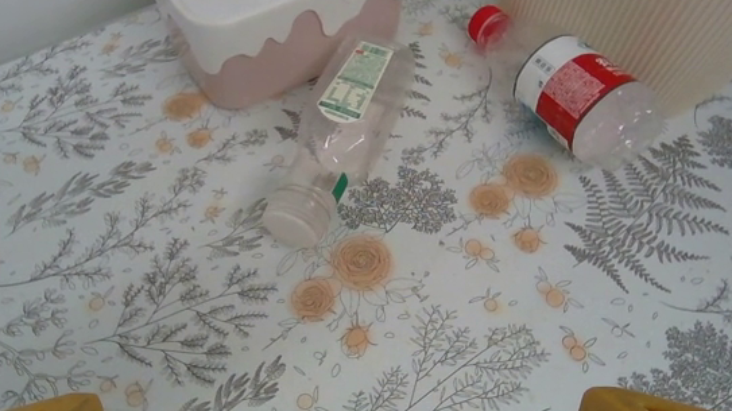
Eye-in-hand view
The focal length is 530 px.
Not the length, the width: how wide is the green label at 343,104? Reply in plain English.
Close to 1.1 in.
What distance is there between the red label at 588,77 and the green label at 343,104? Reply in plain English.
My estimate is 6.5 in.
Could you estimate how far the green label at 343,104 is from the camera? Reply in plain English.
I'd estimate 13.9 in.
